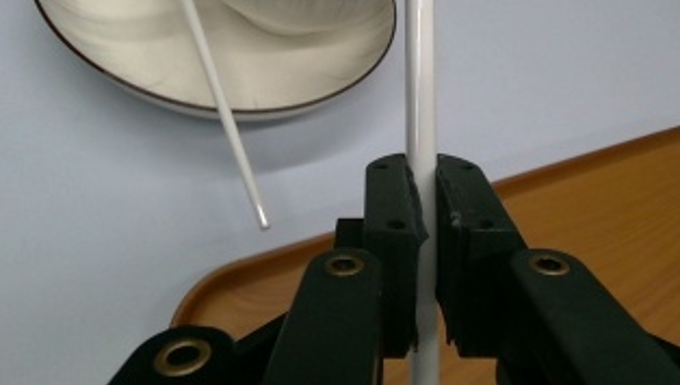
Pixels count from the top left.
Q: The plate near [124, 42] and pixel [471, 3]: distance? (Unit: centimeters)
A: About 23 centimeters.
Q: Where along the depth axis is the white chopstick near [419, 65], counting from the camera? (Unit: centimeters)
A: About 10 centimeters.
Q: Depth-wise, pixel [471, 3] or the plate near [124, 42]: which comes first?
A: The plate near [124, 42].
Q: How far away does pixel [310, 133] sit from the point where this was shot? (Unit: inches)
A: About 10 inches.
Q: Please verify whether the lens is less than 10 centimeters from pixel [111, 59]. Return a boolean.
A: False
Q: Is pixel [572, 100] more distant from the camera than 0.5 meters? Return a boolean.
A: False
